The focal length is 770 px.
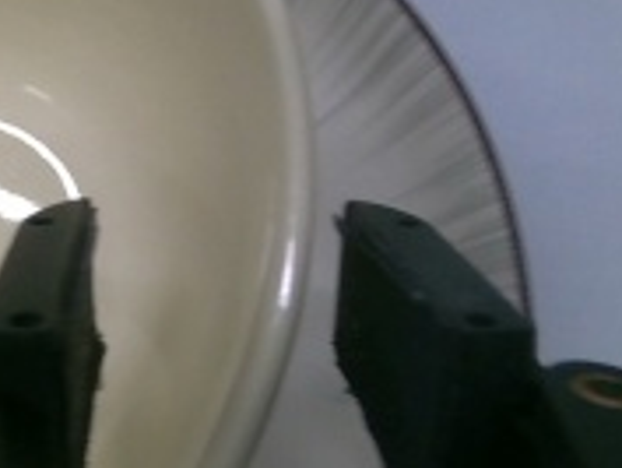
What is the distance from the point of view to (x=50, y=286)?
71mm

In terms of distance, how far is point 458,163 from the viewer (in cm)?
12.8

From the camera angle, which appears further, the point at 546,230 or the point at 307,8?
the point at 546,230

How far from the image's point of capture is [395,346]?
8.6 cm

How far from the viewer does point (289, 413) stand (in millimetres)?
132

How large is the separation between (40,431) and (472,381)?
41 mm

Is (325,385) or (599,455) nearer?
(599,455)

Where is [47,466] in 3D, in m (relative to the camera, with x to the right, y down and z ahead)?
(-0.024, 0.022, 0.068)

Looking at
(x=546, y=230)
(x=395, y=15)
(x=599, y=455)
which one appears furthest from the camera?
(x=546, y=230)

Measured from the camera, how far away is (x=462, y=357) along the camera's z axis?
7.6cm

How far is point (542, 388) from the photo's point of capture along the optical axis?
0.076 m

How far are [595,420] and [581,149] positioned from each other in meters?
0.099

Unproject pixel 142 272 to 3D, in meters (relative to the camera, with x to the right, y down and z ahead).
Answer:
(-0.030, 0.007, 0.132)

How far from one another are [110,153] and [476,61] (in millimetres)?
76

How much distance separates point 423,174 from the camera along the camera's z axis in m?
0.132

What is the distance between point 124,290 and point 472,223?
0.059 metres

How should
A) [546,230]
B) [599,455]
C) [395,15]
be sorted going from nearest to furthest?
[599,455], [395,15], [546,230]

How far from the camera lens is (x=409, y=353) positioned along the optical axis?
0.272 ft

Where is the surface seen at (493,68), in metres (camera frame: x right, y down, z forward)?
(0.035, -0.033, 0.162)

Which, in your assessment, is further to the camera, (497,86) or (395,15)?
(497,86)

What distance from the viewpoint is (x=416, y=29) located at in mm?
129

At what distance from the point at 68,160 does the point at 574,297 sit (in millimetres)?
98

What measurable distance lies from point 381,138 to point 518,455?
67mm
